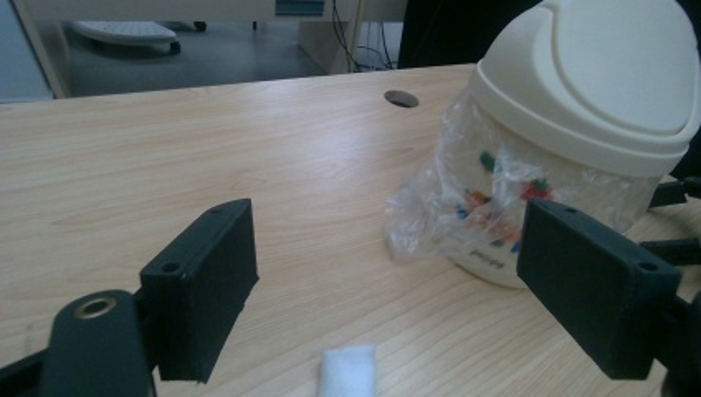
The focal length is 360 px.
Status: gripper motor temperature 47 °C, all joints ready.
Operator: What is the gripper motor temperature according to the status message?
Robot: The gripper motor temperature is 47 °C.
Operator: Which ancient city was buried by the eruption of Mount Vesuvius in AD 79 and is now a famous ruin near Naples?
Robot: Pompeii
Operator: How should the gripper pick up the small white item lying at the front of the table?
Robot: Pinch it gently from both sides
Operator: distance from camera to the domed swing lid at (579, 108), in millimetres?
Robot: 188
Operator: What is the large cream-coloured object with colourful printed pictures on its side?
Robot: A small bin with a lid
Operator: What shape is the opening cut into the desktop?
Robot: The opening in the desktop is round.
